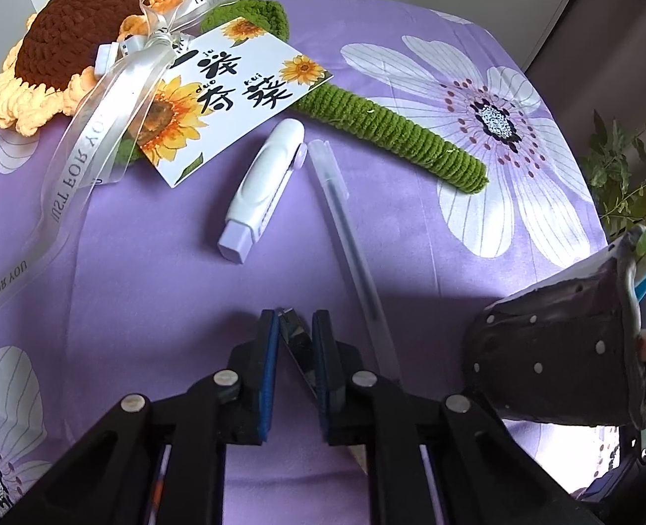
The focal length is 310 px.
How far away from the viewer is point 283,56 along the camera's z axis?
14.9 cm

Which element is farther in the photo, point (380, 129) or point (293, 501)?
point (380, 129)

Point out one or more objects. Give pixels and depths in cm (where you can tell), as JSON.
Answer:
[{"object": "dark dotted pen holder", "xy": [556, 356]}, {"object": "crocheted sunflower", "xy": [65, 49]}, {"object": "clear pen", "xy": [347, 237]}, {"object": "printed card", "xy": [223, 93], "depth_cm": 13.8}, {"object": "purple flowered tablecloth", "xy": [159, 297], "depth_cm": 13.0}, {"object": "white correction tape", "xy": [261, 183], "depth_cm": 13.0}]

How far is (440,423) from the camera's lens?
6.9 cm

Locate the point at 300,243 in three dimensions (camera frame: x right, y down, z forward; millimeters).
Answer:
(-11, -9, 149)

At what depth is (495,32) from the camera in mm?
462

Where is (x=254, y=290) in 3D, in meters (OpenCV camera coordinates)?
(-0.031, 0.013, 0.138)

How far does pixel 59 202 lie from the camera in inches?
4.20

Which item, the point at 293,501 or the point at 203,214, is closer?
the point at 293,501

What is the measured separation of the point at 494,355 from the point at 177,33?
251 millimetres

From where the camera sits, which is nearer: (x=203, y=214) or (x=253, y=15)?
(x=203, y=214)

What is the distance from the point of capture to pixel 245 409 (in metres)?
0.074

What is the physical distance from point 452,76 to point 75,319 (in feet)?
1.083

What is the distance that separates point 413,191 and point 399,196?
11 millimetres

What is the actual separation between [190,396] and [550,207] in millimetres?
253

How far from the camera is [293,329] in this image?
0.131 m

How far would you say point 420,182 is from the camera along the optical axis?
0.561 ft

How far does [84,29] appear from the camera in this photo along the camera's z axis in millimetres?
111
